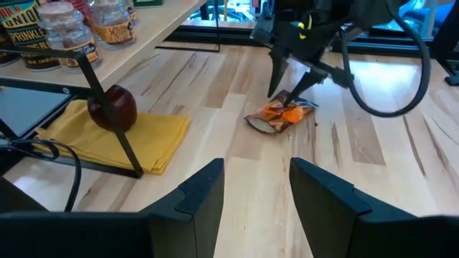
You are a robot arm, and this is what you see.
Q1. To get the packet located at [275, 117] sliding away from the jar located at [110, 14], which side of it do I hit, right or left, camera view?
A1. left

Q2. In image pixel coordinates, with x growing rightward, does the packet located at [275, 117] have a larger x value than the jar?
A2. yes

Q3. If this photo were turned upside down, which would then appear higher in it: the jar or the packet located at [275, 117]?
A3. the packet

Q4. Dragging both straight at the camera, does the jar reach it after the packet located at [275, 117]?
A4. no

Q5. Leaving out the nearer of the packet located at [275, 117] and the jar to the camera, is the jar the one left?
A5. no

